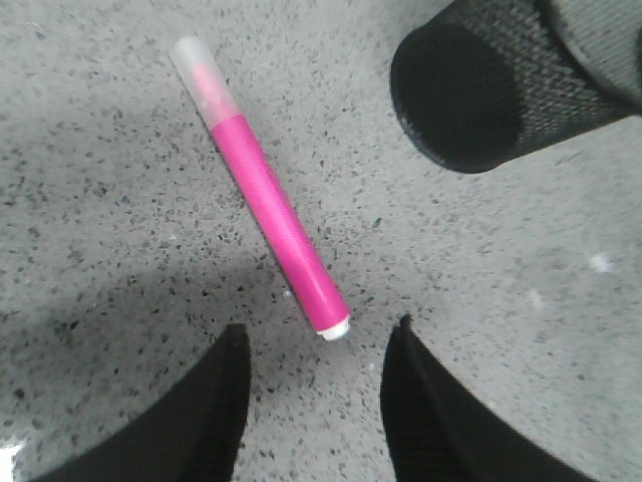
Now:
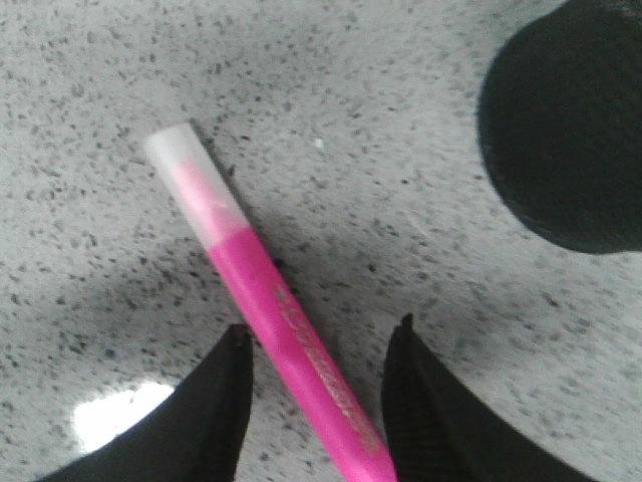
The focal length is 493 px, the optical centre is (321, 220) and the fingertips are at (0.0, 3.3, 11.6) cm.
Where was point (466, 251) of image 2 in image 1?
[383, 161]
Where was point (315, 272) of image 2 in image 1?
[283, 161]
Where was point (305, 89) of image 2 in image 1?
[281, 38]
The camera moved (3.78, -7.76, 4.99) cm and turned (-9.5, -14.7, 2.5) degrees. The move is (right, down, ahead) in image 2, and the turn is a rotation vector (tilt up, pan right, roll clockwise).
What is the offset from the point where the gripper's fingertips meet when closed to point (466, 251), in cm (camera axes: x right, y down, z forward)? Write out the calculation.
Match in image 1: (383, 161)
Lens distortion: small
With the camera's turn undone = (383, 161) rotated by (9.5, 14.7, -2.5) degrees = (519, 62)
Parallax in y = 62 - 251 = -189 px
Pixels from centre = 62 - 220 = -158 px
Depth = (focal length * move down - pixels from centre * move ahead) / parallax = (493 * (-7.76) - (-158) * 4.99) / (-189) = (-3825.68 - (-788.42)) / (-189) = -3037.26 / (-189) = 16.1 cm
Right of the camera = (x - centre x) * depth / focal length = (466 - 321) * 16.1 / 493 = 4.7 cm
Down from the camera = (y - centre y) * depth / focal length = (251 - 220) * 16.1 / 493 = 1.0 cm
From the fingertips = (right, down, depth) - fingertips = (4.7, 1.0, 16.1) - (0.0, 3.3, 11.6) = (4.7, -2.3, 4.5) cm
Is that point where the fingertips would close? no
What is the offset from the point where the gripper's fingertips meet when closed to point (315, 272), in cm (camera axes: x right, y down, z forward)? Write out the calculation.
Match in image 1: (283, 161)
Lens distortion: small
With the camera's turn undone = (283, 161) rotated by (9.5, 14.7, -2.5) degrees = (407, 73)
Parallax in y = 73 - 272 = -199 px
Pixels from centre = 73 - 220 = -147 px
Depth = (focal length * move down - pixels from centre * move ahead) / parallax = (493 * (-7.76) - (-147) * 4.99) / (-199) = (-3825.68 - (-733.53)) / (-199) = -3092.15 / (-199) = 15.5 cm
Right of the camera = (x - centre x) * depth / focal length = (315 - 321) * 15.5 / 493 = -0.2 cm
Down from the camera = (y - centre y) * depth / focal length = (272 - 220) * 15.5 / 493 = 1.6 cm
From the fingertips = (right, down, depth) - fingertips = (-0.2, 1.6, 15.5) - (0.0, 3.3, 11.6) = (-0.2, -1.7, 3.9) cm
Is that point where the fingertips would close? no
